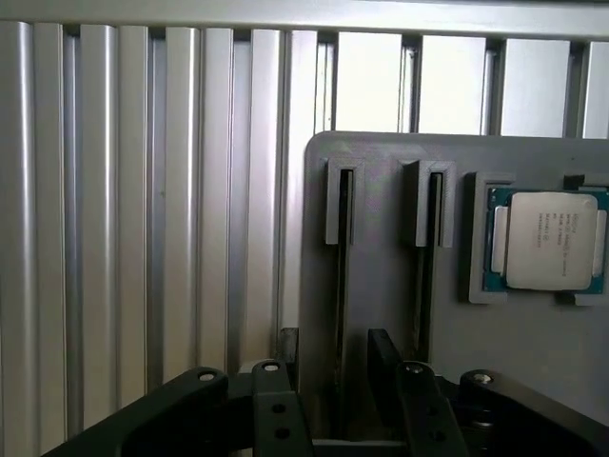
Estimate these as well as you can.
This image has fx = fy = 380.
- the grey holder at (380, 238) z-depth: 17.4 cm
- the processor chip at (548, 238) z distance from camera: 16.0 cm
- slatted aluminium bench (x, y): (143, 238)
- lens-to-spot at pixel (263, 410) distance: 8.4 cm
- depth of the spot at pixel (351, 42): 17.6 cm
